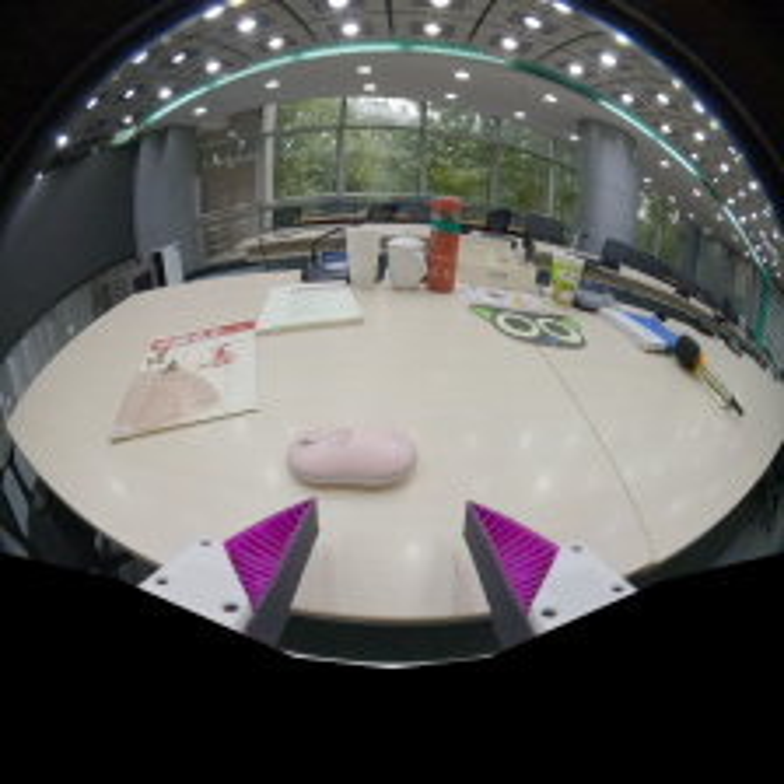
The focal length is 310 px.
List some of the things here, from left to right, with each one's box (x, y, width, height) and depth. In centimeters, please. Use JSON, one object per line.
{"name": "magazine with fan picture", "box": [112, 318, 147, 123], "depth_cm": 35.6}
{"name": "black office chair", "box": [273, 206, 28, 25], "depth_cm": 397.7}
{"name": "black office chair", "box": [301, 228, 49, 56], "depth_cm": 71.9}
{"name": "black office chair", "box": [322, 200, 35, 17], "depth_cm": 387.0}
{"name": "white paper cup", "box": [346, 228, 36, 62], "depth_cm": 59.5}
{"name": "black office chair", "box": [368, 203, 31, 17], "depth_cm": 251.9}
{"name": "white mug", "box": [388, 238, 39, 49], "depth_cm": 62.3}
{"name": "black office chair", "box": [406, 203, 24, 21], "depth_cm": 265.2}
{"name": "red bottle", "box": [427, 196, 35, 98], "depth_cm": 56.8}
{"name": "beige box", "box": [458, 234, 78, 56], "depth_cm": 74.6}
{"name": "green and black eye mask", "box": [469, 304, 115, 46], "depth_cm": 52.8}
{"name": "black office chair", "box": [483, 206, 28, 28], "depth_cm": 266.9}
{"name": "black office chair", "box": [525, 214, 42, 31], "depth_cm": 278.0}
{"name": "black office chair", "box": [602, 238, 35, 32], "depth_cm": 270.6}

